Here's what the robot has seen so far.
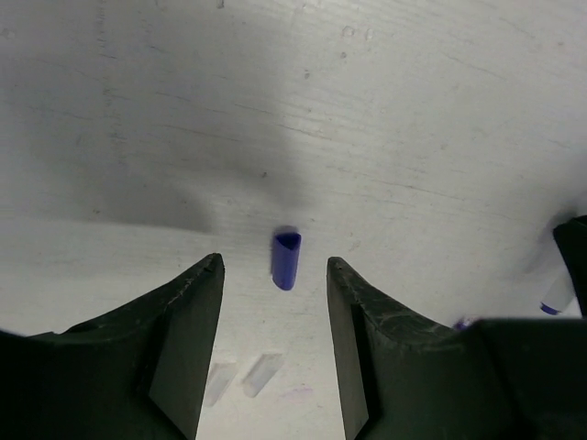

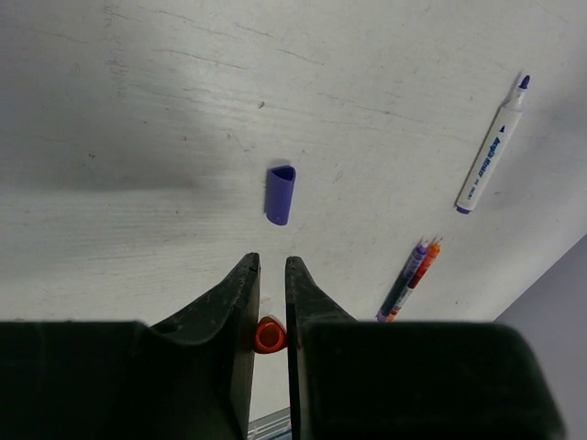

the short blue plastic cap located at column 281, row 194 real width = 14 millimeters.
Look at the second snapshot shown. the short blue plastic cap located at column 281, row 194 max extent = 32 millimeters.
